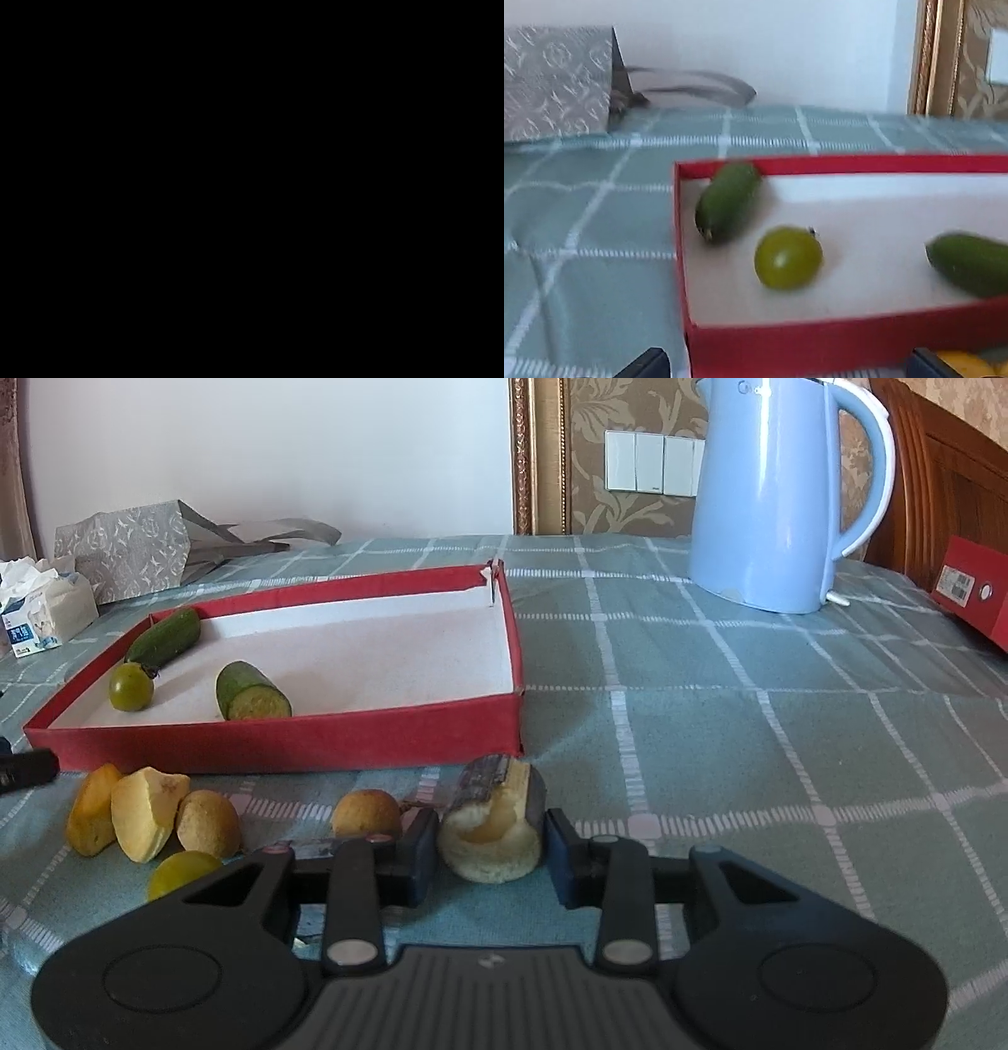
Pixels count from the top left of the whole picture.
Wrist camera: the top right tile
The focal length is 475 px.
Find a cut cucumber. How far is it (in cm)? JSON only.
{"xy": [985, 265], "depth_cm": 24.1}
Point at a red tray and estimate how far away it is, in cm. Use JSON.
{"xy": [921, 328], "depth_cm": 19.3}
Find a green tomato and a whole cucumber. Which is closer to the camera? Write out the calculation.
Green tomato: at (789, 259), depth ≈ 23.6 cm
Whole cucumber: at (730, 201), depth ≈ 29.0 cm
Depths: 23.6 < 29.0
Answer: green tomato
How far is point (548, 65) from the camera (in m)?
0.433
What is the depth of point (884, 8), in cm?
72.2
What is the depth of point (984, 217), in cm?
34.8
